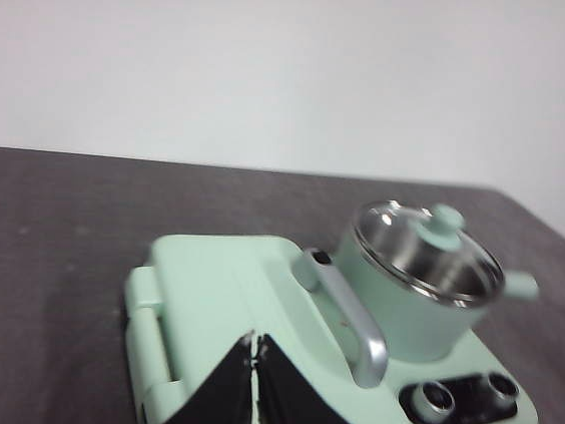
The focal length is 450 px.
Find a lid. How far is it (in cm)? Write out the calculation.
Position in the image: (420, 246)
Edge pixels: (364, 208), (501, 288)
Apparent size = √((501 - 364)² + (288 - 208)²) = 159 px
Actual size ≈ 15.0 cm
Depth = focal length · actual size / apparent size = 450 · 15.0 / 159 = 42.5 cm
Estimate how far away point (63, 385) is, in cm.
38.9
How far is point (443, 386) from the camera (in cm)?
39.9
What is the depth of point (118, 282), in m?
0.503
